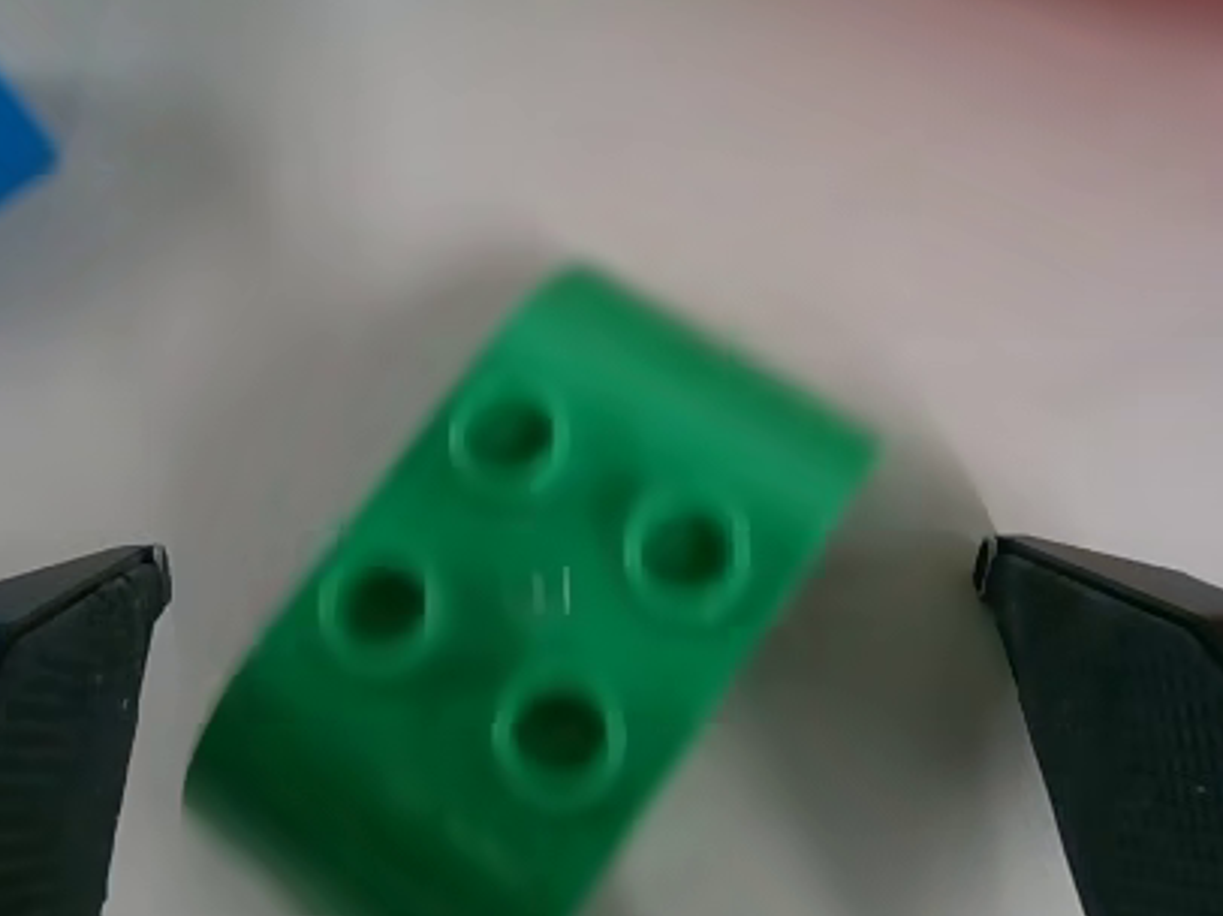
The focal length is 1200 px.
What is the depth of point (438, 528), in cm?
9.6
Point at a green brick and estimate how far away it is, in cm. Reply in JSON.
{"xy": [540, 634], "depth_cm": 9.2}
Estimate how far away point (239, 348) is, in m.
0.131
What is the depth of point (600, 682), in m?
0.091
